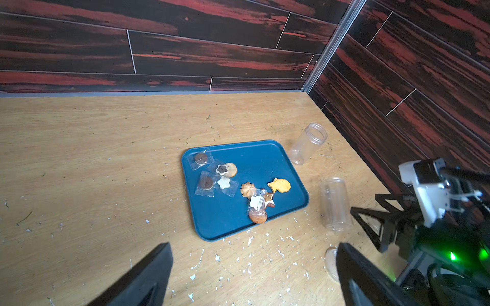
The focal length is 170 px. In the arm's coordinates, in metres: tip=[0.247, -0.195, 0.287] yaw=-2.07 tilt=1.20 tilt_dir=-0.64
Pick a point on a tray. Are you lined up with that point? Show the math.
Tray: pixel (259, 158)
Where the gripper would land if lowered vertically: (198, 293)
Offset right in the picture ≈ 0.120 m
Offset up in the picture ≈ 0.299 m
Picture right, in the arm's axes = (cos(yaw), sin(yaw)) = (cos(-2.07), sin(-2.07)) = (-0.479, -0.878)
Picture up, in the arm's axes = (-sin(yaw), cos(yaw)) = (0.878, -0.479)
Move = offset right × picture right + offset up × picture up = 0.120 × (-0.479, -0.878) + 0.299 × (0.878, -0.479) = (0.205, -0.249) m
Target = tip + move = (0.247, -0.195) + (0.205, -0.249) = (0.452, -0.444) m
Length of the move = √(0.205² + (-0.249)²) = 0.323 m
Lined up (within 0.02 m)? 0.323 ≥ 0.02, so no
